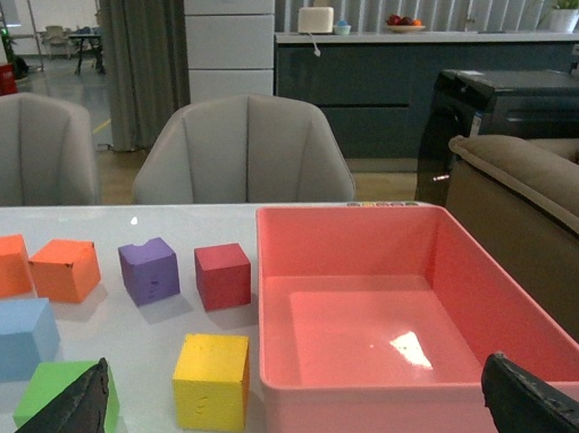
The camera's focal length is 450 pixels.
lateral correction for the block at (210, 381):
Left.
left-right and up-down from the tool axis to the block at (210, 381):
Left by 3.4 centimeters; down by 20.1 centimeters.
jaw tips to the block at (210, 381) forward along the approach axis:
20.4 centimeters.
